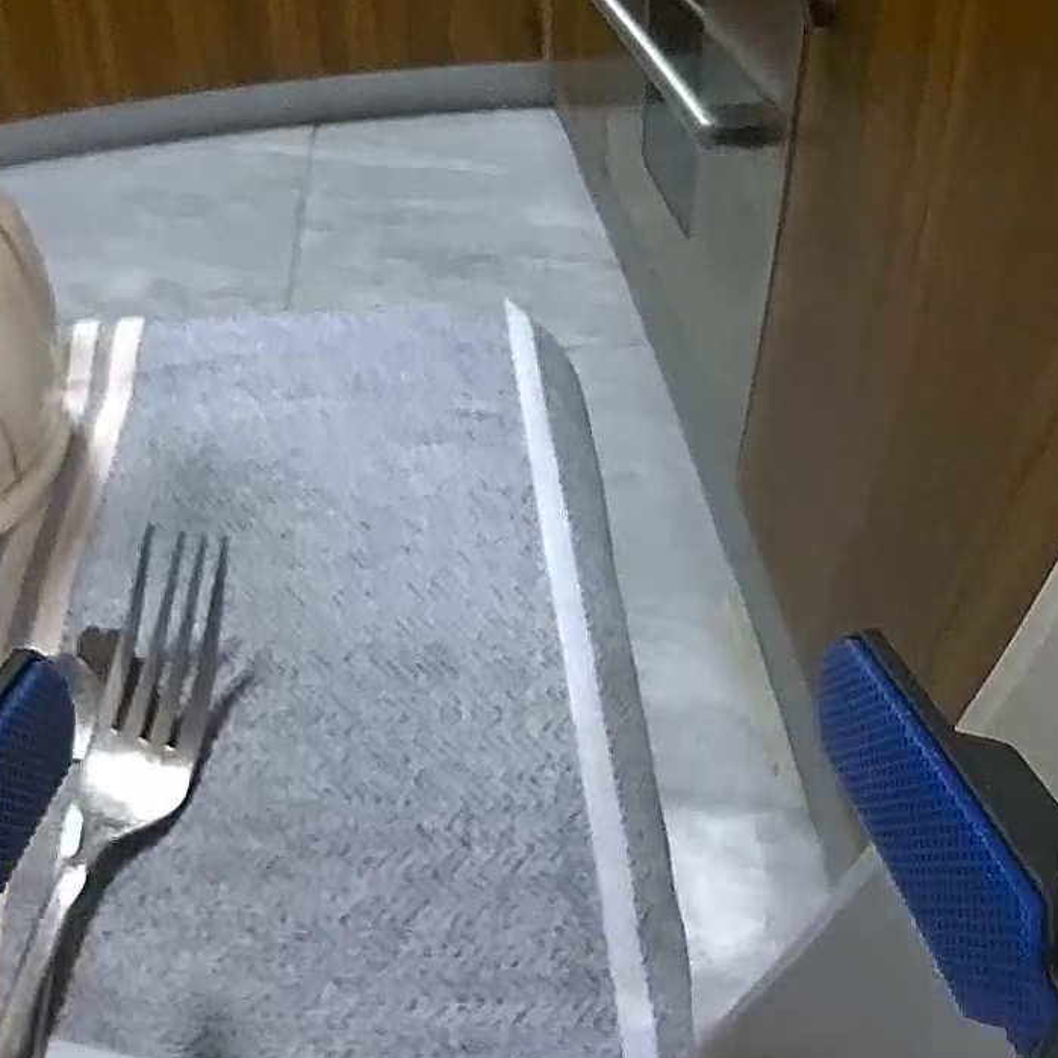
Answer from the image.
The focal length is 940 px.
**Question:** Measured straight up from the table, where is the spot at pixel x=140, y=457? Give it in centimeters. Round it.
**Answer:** It's 0 centimeters up.

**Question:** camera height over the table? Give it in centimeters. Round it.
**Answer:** It's 16 centimeters up.

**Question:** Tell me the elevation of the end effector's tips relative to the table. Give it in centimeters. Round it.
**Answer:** I'd estimate 5 centimeters.

